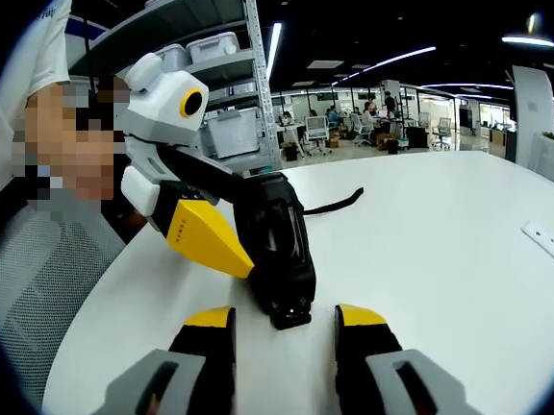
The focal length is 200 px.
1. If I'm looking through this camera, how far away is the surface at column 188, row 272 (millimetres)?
192mm
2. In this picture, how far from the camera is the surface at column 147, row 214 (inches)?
4in
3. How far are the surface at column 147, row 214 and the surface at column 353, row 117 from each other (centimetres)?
539cm
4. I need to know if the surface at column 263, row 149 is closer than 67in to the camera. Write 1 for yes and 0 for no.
1
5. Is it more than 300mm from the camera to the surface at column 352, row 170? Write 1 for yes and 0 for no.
1
